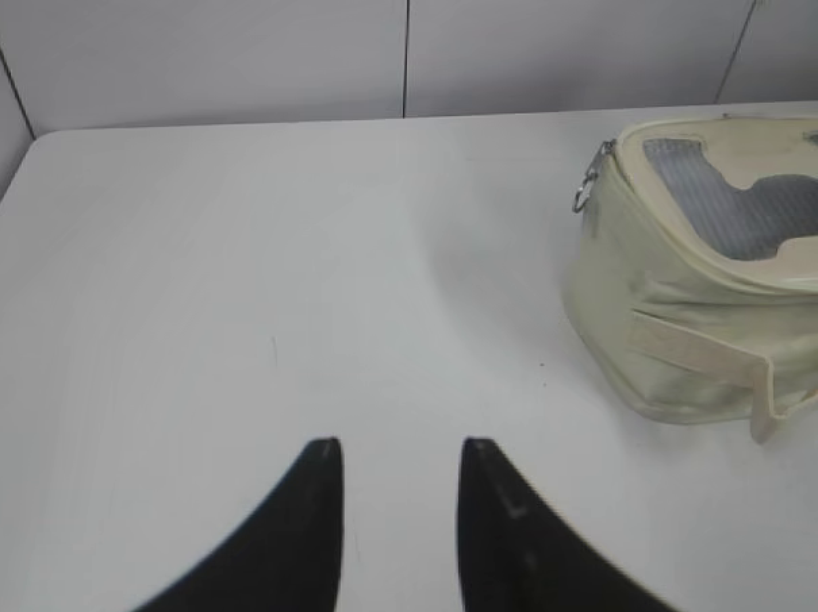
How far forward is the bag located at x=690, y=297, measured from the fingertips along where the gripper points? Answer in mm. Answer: 253mm.
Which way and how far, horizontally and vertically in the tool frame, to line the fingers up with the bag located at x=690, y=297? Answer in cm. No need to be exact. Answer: 17cm to the right, 6cm down.
